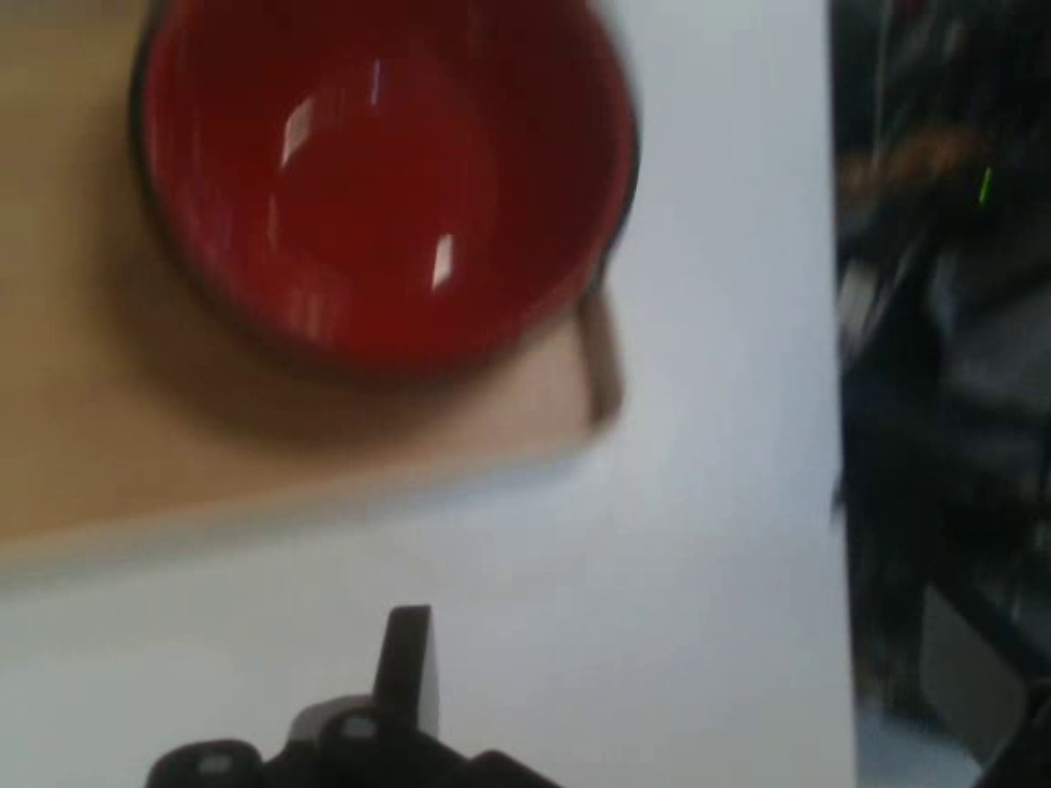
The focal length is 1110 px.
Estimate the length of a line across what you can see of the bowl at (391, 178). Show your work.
Real size ≈ 14.8 cm
Opposite edges: (145, 187), (633, 187)
Size in pixels = 633 - 145 = 488 px
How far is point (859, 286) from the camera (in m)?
0.754
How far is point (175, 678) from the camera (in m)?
0.370
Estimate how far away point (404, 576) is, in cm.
38.7
